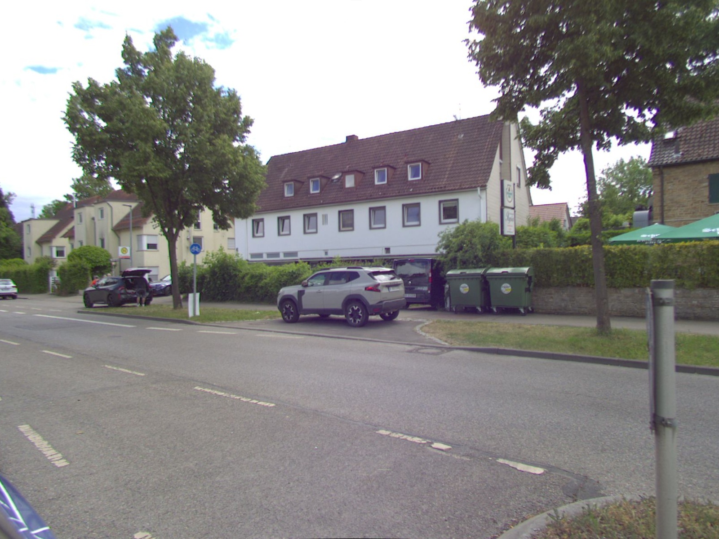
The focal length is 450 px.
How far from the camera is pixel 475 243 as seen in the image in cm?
1401

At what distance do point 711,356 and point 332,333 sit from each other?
7708 millimetres

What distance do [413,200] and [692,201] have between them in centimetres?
1457

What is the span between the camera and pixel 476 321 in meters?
12.5

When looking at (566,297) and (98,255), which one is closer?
(566,297)

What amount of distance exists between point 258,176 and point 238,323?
7123 millimetres

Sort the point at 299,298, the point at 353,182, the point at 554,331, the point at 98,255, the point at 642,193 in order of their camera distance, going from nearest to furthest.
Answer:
the point at 554,331 → the point at 299,298 → the point at 353,182 → the point at 98,255 → the point at 642,193

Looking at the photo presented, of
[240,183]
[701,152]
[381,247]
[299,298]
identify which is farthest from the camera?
[381,247]

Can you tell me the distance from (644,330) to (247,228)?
30.6m

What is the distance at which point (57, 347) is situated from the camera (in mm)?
10233

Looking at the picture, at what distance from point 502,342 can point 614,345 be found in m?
2.03

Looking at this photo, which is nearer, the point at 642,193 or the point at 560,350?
the point at 560,350

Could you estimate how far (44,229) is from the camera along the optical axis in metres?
55.7

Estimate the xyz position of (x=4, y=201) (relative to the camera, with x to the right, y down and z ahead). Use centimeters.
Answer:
(-4959, -925, 6257)

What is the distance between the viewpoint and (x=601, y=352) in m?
7.74

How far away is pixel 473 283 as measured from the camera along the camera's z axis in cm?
1429

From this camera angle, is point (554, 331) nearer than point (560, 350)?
No

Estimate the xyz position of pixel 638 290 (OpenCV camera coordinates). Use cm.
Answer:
(776, 58, 1246)

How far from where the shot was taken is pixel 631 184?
51.8 meters

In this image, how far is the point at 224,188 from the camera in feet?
59.6

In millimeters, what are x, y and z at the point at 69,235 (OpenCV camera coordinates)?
(-31602, -3661, 48928)

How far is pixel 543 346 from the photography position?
8.58 metres

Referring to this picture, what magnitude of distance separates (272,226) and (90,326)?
20.1m
